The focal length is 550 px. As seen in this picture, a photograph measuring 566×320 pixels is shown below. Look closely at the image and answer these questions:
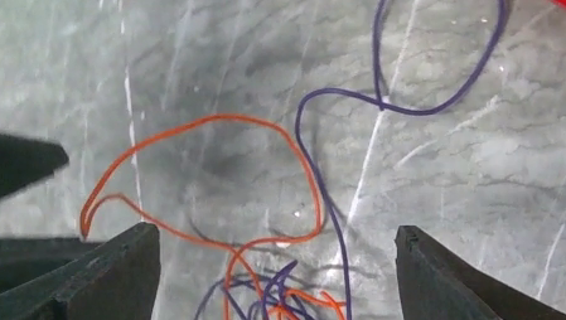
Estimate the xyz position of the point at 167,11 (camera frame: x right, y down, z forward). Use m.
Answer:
(-0.055, -0.070, 0.260)

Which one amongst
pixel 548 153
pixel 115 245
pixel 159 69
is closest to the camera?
pixel 115 245

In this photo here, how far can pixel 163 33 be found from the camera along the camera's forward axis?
10.34 inches

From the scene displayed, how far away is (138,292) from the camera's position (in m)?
0.128

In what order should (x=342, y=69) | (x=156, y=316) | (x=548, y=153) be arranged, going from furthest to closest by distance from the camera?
(x=156, y=316), (x=342, y=69), (x=548, y=153)

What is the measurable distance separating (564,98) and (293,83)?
104 millimetres

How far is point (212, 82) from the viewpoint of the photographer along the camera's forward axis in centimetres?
25.3

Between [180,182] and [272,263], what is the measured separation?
0.062 meters

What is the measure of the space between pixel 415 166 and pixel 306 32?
71mm

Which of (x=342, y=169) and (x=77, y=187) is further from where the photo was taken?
(x=77, y=187)

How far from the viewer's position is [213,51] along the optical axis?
0.819 feet

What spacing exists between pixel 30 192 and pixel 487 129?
0.261 m

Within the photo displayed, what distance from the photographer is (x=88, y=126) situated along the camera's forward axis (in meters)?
0.296

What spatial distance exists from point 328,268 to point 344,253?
11 mm

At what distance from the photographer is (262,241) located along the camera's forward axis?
0.247m

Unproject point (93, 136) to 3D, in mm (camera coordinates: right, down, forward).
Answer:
(-101, -12, 295)

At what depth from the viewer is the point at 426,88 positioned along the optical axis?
0.206 meters

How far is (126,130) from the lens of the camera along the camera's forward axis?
283mm

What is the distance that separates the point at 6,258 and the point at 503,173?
16.8 centimetres

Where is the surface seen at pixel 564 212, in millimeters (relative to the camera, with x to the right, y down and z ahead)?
(98, 18, 188)

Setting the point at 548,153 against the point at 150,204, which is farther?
the point at 150,204

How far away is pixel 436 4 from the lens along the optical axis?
200mm
